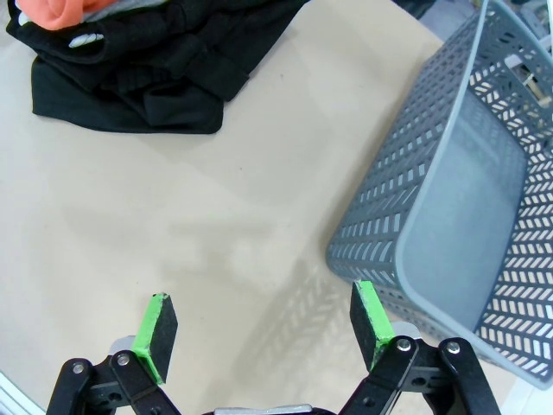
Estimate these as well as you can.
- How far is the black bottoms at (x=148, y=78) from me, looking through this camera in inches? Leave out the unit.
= 8
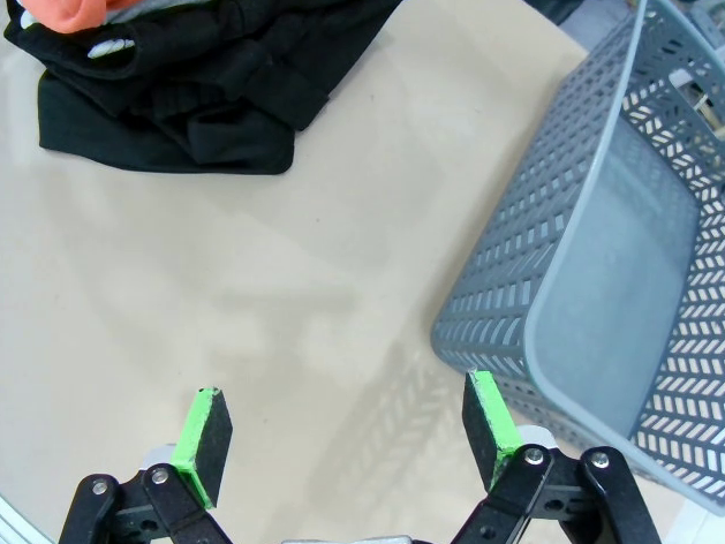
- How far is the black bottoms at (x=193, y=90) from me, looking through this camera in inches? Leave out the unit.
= 8
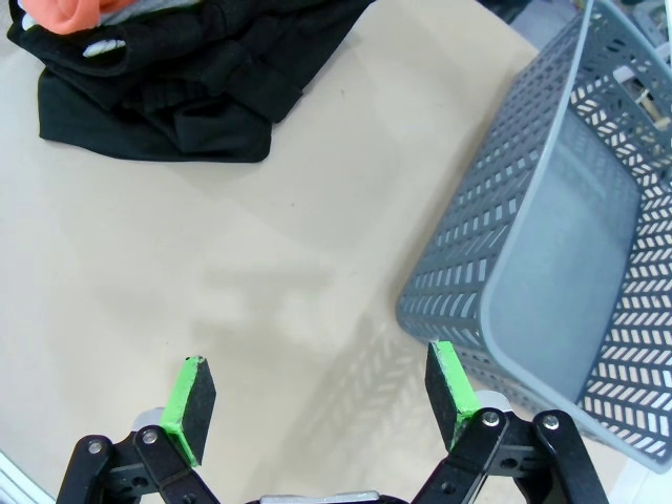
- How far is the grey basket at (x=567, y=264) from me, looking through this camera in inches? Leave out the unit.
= 12
